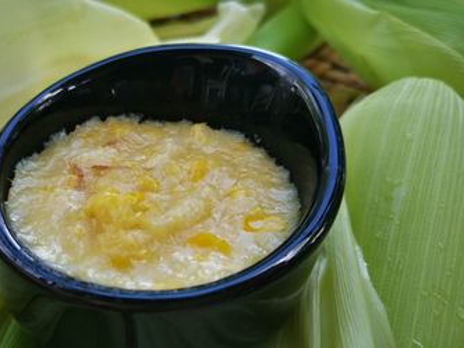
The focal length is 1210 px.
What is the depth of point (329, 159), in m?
0.340
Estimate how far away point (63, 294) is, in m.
0.308
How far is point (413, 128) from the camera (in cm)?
38.9
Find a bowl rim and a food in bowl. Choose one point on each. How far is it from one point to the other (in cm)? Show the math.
Bowl rim: pixel (187, 294), depth ≈ 30.3 cm
Food in bowl: pixel (151, 203), depth ≈ 33.5 cm
Gap in the image plane ≈ 2.4 cm
Depth gap = 33.5 - 30.3 = 3.2 cm
Distance = √(gap in the image plane² + depth gap²) = √(2.4² + 3.2²) = 4.0 cm
